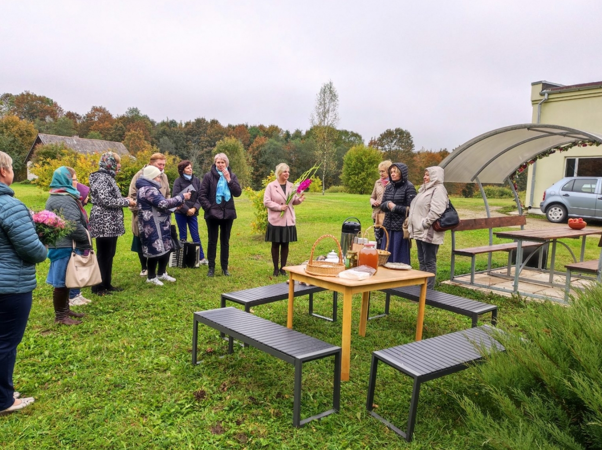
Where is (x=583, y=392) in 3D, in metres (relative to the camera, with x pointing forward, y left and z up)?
(1.65, -1.12, -0.66)

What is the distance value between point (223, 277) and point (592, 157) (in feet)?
51.8

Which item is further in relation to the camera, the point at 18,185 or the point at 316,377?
the point at 18,185

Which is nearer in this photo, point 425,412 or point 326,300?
point 425,412

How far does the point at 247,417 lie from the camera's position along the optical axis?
3.06m

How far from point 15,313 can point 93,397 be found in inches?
36.1

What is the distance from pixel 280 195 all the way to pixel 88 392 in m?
4.40

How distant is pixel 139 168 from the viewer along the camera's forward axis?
71.1 feet

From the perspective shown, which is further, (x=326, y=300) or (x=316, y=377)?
(x=326, y=300)

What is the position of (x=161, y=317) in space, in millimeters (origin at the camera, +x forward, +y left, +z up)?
(5092, 1725, -1151)

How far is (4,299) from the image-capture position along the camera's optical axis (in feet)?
9.25

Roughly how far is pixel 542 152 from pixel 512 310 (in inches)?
170

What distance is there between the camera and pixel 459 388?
3256mm

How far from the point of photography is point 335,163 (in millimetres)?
46309

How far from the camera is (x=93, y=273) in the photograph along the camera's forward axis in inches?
191

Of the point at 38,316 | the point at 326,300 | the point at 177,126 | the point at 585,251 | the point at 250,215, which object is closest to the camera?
the point at 38,316

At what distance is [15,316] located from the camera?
2.90 metres

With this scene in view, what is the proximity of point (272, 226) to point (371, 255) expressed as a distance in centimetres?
314

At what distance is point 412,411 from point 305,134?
62.2 meters

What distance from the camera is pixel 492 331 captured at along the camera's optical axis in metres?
2.41

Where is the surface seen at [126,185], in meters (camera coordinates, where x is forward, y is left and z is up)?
(20.37, 8.61, 1.96)

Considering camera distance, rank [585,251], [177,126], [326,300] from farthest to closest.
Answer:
[177,126] → [585,251] → [326,300]

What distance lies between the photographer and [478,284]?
7.05 m
